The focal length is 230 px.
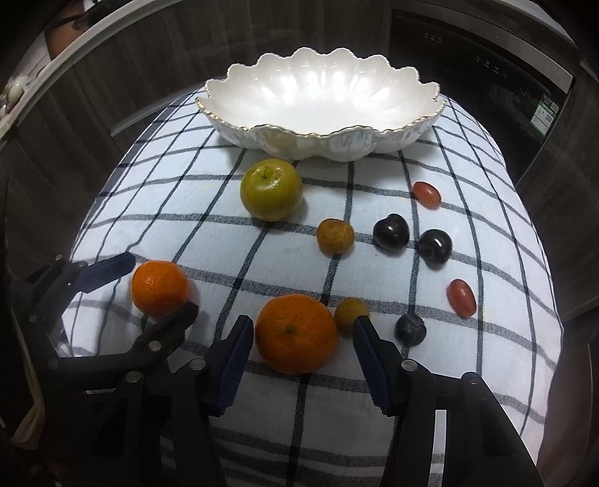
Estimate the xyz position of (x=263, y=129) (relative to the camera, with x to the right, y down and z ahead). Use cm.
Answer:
(-2.8, -9.1, 14.4)

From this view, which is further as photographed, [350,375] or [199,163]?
[199,163]

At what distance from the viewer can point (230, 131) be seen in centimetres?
16.7

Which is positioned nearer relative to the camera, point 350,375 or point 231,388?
point 231,388

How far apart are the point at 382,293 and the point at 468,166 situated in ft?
0.660

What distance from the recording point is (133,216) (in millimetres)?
198

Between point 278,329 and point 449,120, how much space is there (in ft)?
1.210

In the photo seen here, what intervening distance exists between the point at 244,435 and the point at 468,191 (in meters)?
0.286

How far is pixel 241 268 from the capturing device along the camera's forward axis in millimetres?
166

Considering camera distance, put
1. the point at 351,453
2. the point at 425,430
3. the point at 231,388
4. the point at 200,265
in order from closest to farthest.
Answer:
the point at 425,430, the point at 231,388, the point at 351,453, the point at 200,265

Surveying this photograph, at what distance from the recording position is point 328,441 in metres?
0.106

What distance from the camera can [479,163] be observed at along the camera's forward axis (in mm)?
207

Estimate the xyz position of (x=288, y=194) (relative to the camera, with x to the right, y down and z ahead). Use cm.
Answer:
(-1.0, -4.4, 15.6)

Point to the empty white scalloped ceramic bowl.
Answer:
[321, 131]

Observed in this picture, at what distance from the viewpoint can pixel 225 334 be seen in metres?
0.143

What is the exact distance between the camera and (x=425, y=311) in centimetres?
14.2

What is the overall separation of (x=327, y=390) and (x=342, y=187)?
16.3 cm

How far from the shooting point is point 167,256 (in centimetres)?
17.4
